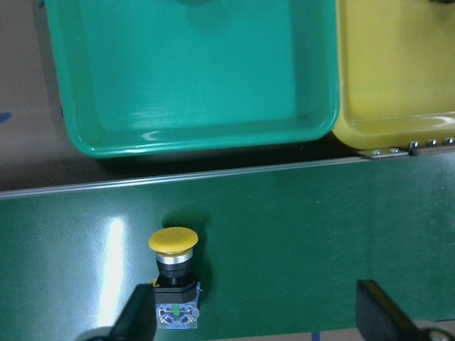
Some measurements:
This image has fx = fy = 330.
Query: how long the yellow-capped button is (inches)? Just the number.
Result: 1.5
